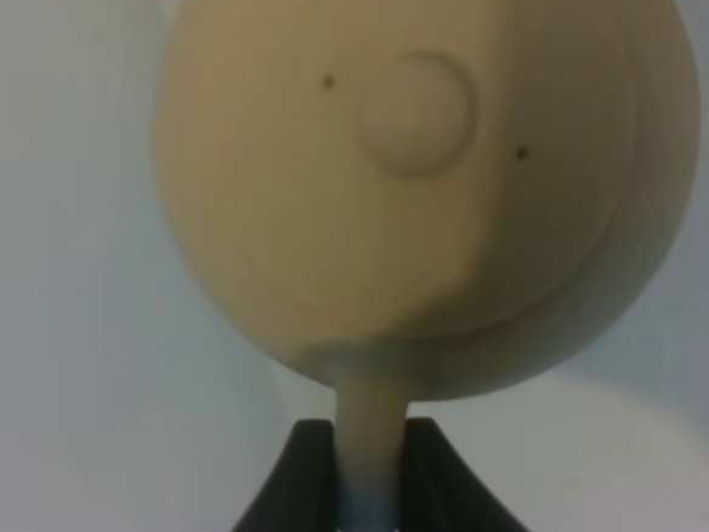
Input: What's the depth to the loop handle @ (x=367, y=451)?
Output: Close to 4.2 in.
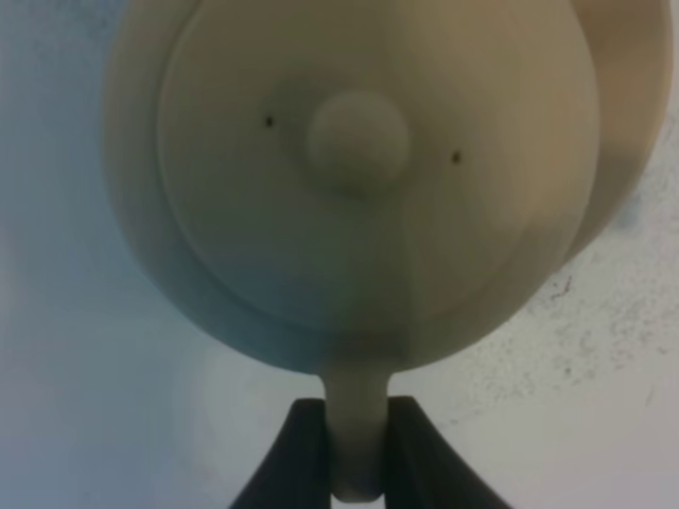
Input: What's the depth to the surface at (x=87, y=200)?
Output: Close to 6.5 in.
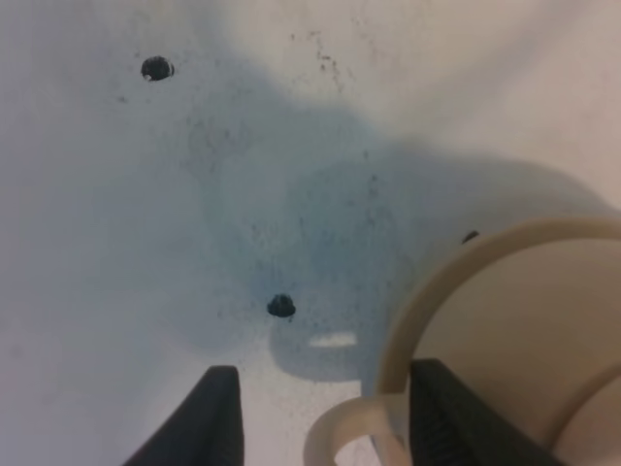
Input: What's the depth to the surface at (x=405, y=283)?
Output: Close to 6.9 in.
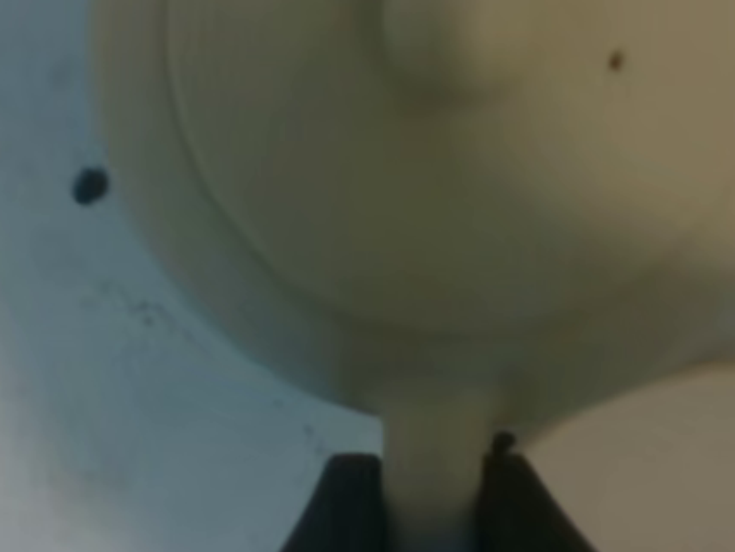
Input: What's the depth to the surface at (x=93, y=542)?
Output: Close to 8.2 in.
